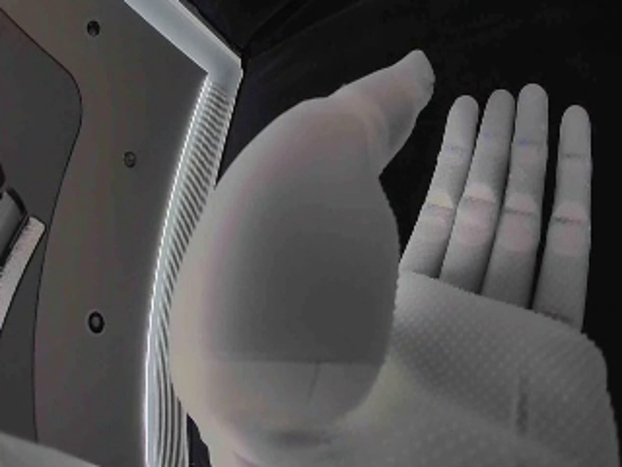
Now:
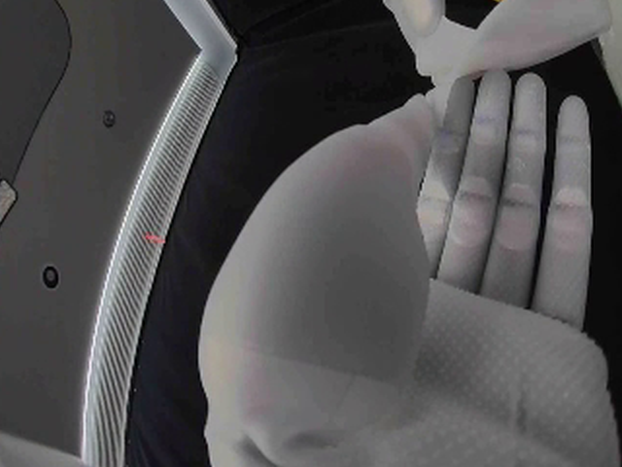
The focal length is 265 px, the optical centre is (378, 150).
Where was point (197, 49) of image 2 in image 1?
[203, 73]
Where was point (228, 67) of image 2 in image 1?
[236, 82]
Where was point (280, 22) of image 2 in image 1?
[278, 25]
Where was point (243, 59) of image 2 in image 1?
[249, 70]
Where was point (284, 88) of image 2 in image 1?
[292, 85]
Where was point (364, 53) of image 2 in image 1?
[363, 28]
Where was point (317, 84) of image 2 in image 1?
[323, 71]
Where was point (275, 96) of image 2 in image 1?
[284, 95]
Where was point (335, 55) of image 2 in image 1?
[335, 39]
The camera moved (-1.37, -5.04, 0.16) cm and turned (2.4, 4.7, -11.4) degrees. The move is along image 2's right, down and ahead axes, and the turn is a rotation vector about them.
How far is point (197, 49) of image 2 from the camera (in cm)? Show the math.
In image 1: (203, 73)
Lens distortion: too large to triangulate
Estimated depth ≈ 125.2 cm
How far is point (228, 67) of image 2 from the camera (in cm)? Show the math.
In image 1: (236, 82)
Lens distortion: too large to triangulate
Estimated depth ≈ 148.2 cm
